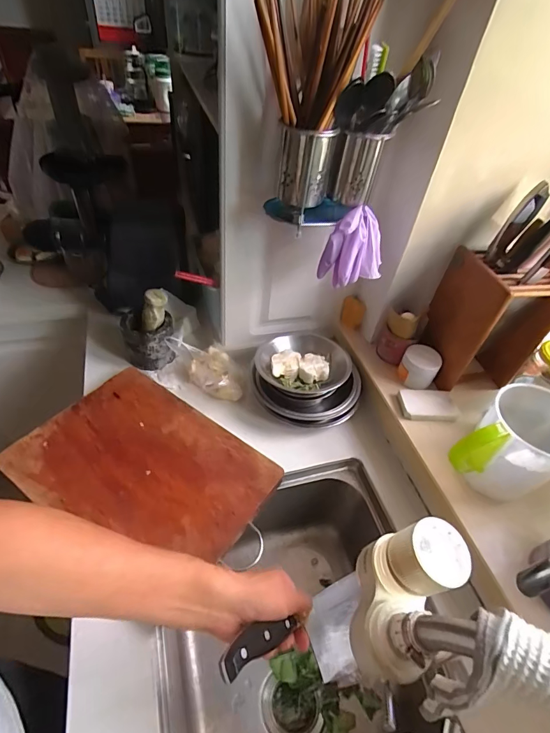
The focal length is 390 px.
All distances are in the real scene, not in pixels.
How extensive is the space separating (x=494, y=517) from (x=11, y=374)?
3.928 ft

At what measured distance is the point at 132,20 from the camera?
1683 millimetres

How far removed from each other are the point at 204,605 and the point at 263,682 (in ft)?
1.394

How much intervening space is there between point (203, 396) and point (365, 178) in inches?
18.95

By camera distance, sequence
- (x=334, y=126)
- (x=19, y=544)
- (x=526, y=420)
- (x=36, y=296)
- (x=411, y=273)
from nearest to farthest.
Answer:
1. (x=19, y=544)
2. (x=334, y=126)
3. (x=526, y=420)
4. (x=411, y=273)
5. (x=36, y=296)

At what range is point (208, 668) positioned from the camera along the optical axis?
0.659 m

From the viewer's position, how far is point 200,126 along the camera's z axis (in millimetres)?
911

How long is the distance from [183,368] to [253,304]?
0.199 metres

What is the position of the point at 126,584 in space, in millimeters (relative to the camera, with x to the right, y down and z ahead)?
(-133, 194, 344)

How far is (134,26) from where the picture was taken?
5.780ft

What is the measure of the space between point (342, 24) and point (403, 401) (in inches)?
22.03

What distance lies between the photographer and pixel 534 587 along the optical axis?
44.3 cm

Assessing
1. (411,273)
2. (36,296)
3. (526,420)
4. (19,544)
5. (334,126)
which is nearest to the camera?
(19,544)

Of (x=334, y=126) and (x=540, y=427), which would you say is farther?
(x=540, y=427)

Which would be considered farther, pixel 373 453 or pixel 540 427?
pixel 373 453

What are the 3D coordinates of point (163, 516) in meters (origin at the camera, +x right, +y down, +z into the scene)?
(-0.168, 0.227, 0.584)

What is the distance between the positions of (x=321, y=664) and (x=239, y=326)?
58.9 centimetres

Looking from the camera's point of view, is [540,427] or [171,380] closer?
[540,427]

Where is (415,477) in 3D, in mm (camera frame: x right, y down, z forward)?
(269, 212, 742)

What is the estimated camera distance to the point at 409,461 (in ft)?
2.459

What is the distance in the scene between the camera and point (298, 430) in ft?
2.488

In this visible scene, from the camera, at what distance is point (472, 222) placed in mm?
661

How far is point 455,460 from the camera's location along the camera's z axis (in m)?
0.531
